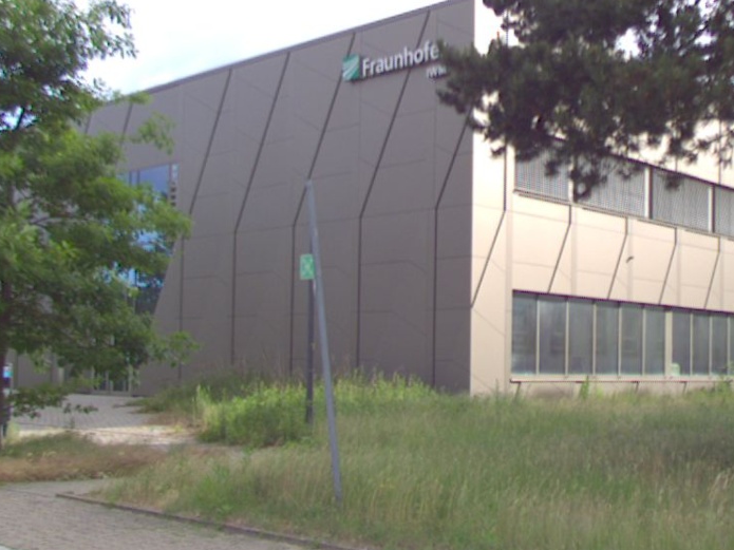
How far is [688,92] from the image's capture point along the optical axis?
1032 centimetres

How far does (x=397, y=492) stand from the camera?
8.45 meters

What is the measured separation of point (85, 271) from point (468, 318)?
12.5 m

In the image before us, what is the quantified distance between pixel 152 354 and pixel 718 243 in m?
22.9

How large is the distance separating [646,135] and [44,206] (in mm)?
8006

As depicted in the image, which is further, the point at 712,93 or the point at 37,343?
the point at 37,343

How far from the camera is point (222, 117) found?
32.7 m

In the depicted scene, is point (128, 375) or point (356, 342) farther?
point (356, 342)

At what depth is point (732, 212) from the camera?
3432cm

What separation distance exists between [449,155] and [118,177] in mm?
10853

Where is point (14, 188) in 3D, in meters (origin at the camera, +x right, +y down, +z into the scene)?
(-4.50, -1.07, 14.21)

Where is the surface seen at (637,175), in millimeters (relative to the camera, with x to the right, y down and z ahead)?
(3033, -1078, 11596)

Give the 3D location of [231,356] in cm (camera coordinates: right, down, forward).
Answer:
(-331, 198, 2667)

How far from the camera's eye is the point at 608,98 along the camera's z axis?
449 inches

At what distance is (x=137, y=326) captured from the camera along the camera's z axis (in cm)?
1504

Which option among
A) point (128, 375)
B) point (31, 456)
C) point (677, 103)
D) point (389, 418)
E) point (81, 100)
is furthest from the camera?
point (389, 418)

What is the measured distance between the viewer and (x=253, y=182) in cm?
3126

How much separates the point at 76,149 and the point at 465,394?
11.1 m

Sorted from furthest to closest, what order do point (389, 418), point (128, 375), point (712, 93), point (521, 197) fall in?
point (521, 197)
point (389, 418)
point (128, 375)
point (712, 93)

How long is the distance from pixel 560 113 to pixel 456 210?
13424 millimetres

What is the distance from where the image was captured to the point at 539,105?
37.9 ft

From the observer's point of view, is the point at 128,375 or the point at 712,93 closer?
the point at 712,93

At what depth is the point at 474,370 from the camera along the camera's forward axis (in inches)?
973
